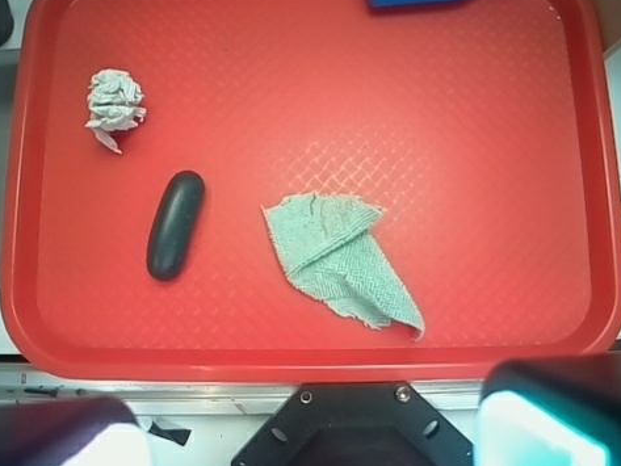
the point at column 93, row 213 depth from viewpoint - 336 millimeters
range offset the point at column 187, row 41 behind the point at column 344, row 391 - 65 millimeters
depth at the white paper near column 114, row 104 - 328 millimeters
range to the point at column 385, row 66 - 345 millimeters
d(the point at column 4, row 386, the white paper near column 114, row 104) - 238 millimeters
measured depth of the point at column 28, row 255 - 322 millimeters
